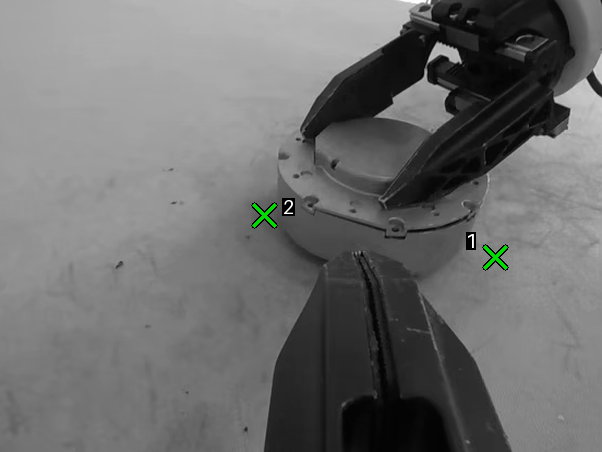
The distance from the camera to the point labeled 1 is 0.18 meters.
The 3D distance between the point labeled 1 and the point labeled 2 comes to 0.10 meters.
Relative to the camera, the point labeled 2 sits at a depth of 0.19 meters.
